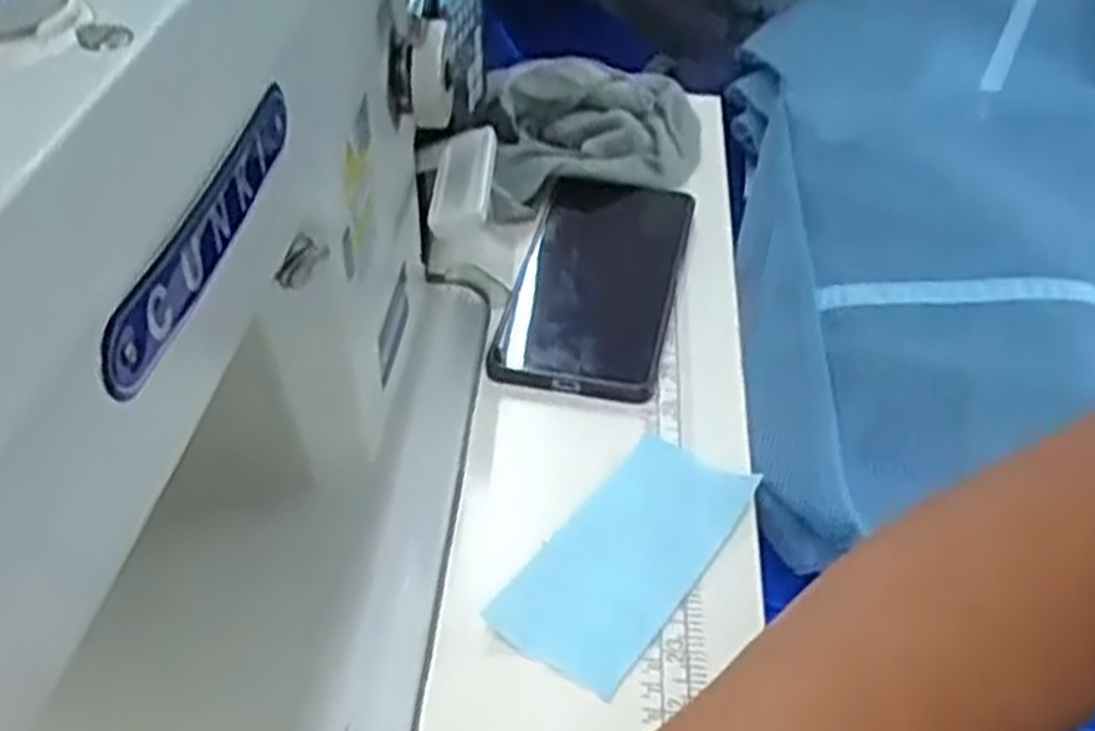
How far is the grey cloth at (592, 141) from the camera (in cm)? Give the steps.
Edge pixels: (485, 120), (699, 121)
Physical size across the view: about 12.0 cm
Size in the image = sqrt((699 - 485)^2 + (121 - 120)^2) = 214 px
Focal length: about 1070 px
Distance = focal length * physical size / size in the image = 1070 * 12.0 / 214 = 60.0 cm
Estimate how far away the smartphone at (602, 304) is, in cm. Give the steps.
Edge pixels: (613, 184), (566, 394)
Physical size across the view: about 10.8 cm
Size in the image = sqrt((613 - 566)^2 + (394 - 184)^2) = 215 px
Distance = focal length * physical size / size in the image = 1070 * 10.8 / 215 = 53.7 cm
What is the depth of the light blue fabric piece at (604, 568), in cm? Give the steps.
Edge pixels: (694, 455), (538, 662)
Physical size across the view: about 10.0 cm
Size in the image = sqrt((694 - 538)^2 + (662 - 455)^2) = 259 px
Distance = focal length * physical size / size in the image = 1070 * 10.0 / 259 = 41.3 cm
